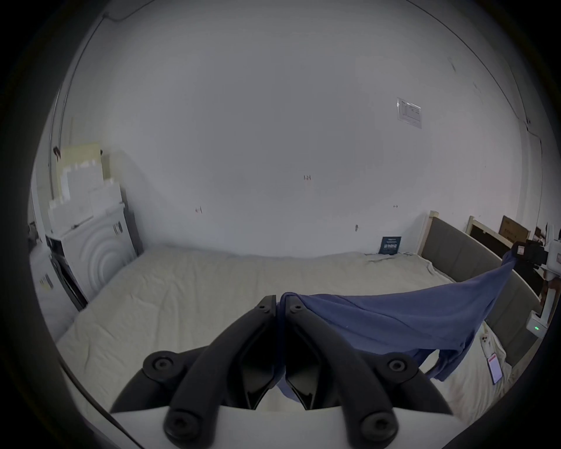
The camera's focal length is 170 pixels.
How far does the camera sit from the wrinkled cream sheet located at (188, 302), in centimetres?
The wrinkled cream sheet located at (188, 302) sits about 58.3 centimetres away.

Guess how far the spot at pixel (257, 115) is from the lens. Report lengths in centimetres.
74.2 centimetres.

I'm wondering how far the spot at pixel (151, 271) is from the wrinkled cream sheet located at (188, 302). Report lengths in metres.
The distance is about 0.370 metres.

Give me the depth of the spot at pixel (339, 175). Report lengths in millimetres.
Somewhere near 860 millimetres.

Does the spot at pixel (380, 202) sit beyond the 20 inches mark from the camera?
Yes.

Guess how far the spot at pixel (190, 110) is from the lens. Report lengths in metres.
I'd say 0.714 metres.

